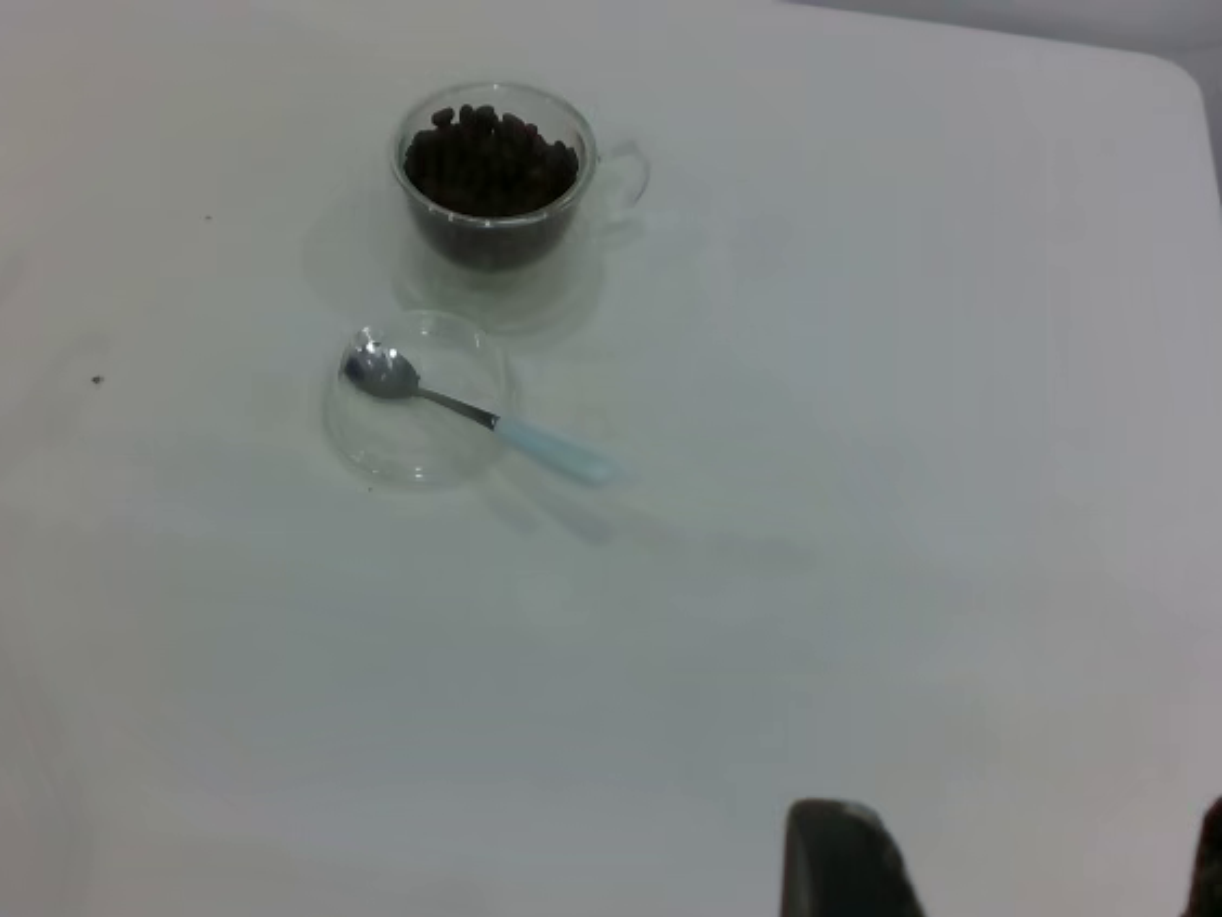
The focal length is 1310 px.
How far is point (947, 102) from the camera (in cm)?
69.3
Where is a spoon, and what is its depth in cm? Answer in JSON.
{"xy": [371, 367], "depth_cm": 58.2}
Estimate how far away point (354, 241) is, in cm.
62.9
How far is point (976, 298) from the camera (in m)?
0.621
